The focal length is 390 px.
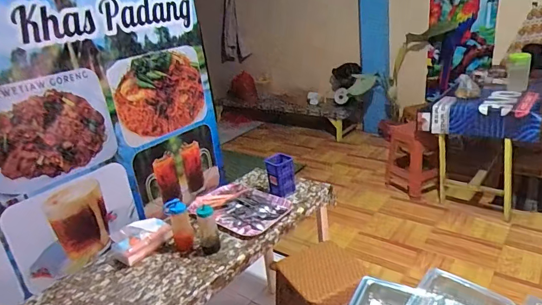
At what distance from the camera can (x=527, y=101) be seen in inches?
97.98

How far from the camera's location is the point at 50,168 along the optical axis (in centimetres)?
169.1

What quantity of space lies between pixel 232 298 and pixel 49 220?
94.3 cm

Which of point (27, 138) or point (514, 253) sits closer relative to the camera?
point (27, 138)

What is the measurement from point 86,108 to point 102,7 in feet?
1.56

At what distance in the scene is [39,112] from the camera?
1659mm

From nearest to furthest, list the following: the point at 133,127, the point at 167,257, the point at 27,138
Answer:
the point at 167,257, the point at 27,138, the point at 133,127

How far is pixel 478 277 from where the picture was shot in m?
2.21

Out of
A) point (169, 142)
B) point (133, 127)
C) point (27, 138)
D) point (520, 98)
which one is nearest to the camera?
point (27, 138)

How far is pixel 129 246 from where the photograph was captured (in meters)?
1.38

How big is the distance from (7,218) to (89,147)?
0.44 metres

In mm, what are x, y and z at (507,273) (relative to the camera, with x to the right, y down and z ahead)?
(1348, 693, 2227)

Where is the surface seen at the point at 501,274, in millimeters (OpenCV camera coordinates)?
(1314, 697, 2227)

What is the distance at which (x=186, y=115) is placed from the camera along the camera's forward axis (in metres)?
2.26

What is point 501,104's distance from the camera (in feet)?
8.20

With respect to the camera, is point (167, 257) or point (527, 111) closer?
point (167, 257)

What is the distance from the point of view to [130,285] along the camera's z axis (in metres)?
1.30

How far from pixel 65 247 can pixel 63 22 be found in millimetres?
989

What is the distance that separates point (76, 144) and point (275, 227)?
97.0 centimetres

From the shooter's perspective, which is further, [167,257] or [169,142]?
[169,142]

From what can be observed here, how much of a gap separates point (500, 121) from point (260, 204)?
68.75 inches

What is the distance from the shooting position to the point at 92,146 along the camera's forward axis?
6.012 feet

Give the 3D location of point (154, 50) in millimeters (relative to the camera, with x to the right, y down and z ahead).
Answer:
(-614, -542, 2062)
